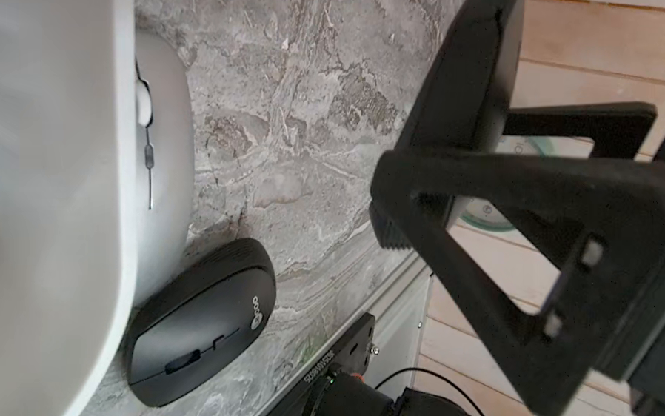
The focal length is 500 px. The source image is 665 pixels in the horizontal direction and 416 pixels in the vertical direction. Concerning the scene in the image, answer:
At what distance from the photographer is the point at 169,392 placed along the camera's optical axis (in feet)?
0.809

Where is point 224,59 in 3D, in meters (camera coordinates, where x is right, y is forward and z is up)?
(-0.052, 0.232, 0.067)

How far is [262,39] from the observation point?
251 mm

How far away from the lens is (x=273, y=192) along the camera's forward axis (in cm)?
30.4

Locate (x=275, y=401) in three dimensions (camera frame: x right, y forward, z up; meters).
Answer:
(-0.045, 0.396, -0.139)

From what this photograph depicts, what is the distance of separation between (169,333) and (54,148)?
11.7 cm

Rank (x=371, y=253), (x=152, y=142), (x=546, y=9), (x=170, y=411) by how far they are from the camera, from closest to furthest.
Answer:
(x=152, y=142), (x=170, y=411), (x=371, y=253), (x=546, y=9)

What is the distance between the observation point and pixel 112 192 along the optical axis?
126 mm

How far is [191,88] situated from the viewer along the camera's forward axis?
0.220 metres

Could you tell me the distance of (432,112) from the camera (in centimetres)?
15.2

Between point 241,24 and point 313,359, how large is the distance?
28.7 centimetres

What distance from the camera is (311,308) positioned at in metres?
0.400

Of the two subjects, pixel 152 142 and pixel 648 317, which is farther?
pixel 152 142

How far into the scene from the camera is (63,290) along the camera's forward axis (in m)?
0.140

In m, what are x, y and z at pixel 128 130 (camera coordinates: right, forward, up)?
(-0.051, 0.121, 0.018)

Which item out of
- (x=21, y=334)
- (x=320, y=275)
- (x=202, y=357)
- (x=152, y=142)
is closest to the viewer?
(x=21, y=334)

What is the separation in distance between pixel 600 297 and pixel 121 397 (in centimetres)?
21.7

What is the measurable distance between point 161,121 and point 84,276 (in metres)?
0.071

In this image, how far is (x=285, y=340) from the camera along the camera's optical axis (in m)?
0.376

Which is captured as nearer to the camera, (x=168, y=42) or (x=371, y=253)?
(x=168, y=42)

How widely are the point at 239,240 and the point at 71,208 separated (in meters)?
0.138

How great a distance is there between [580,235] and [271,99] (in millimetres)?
189

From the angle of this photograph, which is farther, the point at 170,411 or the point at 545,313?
the point at 170,411
